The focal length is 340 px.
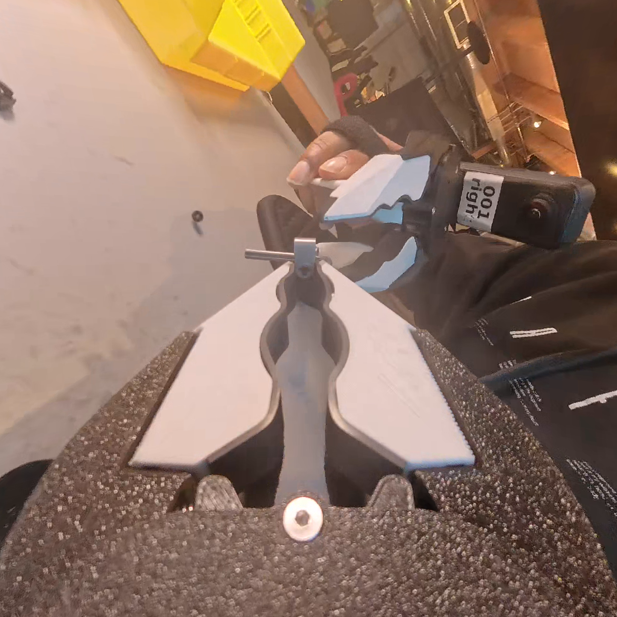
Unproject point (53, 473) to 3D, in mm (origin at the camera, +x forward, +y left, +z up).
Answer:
(63, 46, -29)

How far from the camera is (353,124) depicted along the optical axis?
222 mm

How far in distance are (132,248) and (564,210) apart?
253 millimetres

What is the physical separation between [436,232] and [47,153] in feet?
0.789

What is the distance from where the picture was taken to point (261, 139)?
460 mm

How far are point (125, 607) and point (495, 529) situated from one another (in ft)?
0.176

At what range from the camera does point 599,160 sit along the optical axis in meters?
3.844

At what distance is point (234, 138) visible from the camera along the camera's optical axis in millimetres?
385

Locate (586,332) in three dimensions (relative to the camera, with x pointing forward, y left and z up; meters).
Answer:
(0.248, -0.201, -0.017)

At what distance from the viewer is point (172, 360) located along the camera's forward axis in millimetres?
87

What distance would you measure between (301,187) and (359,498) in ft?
0.686

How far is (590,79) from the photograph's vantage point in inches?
131.86

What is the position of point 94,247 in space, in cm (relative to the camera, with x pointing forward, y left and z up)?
(17.3, 10.7, 3.1)

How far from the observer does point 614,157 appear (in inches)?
145.49

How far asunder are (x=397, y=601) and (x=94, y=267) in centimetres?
17.8

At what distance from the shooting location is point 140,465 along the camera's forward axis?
0.211ft

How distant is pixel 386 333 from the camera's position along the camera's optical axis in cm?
9.6
